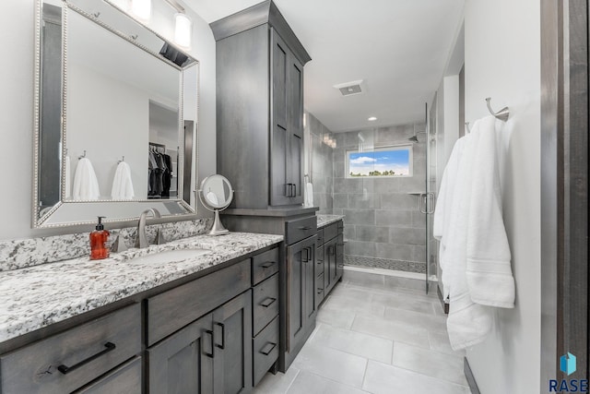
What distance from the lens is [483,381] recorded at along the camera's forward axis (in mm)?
1269

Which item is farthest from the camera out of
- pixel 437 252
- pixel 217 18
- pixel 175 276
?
pixel 437 252

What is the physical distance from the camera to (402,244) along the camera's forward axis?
3.95 meters

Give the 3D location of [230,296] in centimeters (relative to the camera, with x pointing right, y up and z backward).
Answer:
(-31, -48, -113)

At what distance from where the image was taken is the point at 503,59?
97 centimetres

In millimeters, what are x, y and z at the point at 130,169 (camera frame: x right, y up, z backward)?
(-889, 149, -1274)

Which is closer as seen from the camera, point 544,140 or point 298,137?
point 544,140

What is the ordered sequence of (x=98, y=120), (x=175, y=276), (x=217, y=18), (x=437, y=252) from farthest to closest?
(x=437, y=252)
(x=217, y=18)
(x=98, y=120)
(x=175, y=276)

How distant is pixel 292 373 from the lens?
62.7 inches

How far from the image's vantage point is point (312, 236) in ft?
6.69

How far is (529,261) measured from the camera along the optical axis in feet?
2.65

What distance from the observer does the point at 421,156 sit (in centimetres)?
390

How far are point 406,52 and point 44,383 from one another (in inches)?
108

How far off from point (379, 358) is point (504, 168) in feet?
5.05

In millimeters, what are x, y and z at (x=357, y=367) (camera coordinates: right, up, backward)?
(435, -1192, -1649)

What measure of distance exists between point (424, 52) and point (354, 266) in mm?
2935

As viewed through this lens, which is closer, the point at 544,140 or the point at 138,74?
the point at 544,140

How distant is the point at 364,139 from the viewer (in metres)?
4.29

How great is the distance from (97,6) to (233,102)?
32.4 inches

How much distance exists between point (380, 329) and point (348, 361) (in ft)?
1.87

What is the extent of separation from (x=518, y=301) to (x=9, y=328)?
1469 mm

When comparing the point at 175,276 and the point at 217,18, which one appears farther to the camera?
the point at 217,18

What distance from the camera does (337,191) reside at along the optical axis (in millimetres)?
4457
